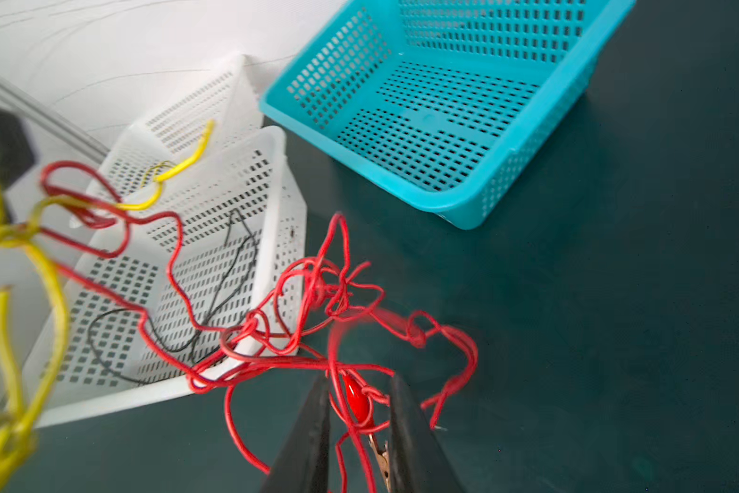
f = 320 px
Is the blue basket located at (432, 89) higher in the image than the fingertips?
Yes
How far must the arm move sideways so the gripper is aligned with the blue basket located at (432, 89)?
0.106 m to the right
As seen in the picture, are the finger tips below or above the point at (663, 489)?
Above
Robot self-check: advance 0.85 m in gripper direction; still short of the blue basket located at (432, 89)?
No
